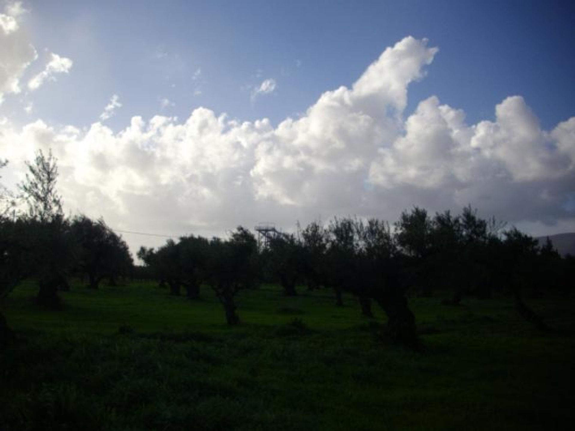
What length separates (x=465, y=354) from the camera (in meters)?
22.8

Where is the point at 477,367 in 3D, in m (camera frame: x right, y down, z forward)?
(8.40, 6.72, 19.20)

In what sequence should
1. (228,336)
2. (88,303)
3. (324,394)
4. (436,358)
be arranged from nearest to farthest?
(324,394) → (436,358) → (228,336) → (88,303)

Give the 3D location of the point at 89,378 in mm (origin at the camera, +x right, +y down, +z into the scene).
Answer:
(-6117, 5047, 13461)

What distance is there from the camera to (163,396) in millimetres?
12125

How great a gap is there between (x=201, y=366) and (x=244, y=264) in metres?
26.6

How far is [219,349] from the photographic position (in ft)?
69.4

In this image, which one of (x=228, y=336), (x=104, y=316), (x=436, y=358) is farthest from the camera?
(x=104, y=316)

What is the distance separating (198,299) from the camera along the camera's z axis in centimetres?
6769

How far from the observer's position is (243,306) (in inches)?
2346

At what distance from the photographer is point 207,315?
45062 mm

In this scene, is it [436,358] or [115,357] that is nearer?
[115,357]

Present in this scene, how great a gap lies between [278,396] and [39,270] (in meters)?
14.5

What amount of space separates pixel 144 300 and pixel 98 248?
11207 millimetres

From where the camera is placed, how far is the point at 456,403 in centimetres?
1348

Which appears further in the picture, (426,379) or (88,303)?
(88,303)

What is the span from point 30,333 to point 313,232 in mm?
16960

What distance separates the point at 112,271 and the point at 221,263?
35.3 meters

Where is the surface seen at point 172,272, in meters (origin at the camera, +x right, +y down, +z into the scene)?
(-19.21, 9.42, 72.44)

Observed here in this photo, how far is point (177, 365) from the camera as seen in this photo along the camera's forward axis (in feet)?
52.0

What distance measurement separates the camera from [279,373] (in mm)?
16656

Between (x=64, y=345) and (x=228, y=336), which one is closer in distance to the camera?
(x=64, y=345)

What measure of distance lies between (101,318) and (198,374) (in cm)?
2663
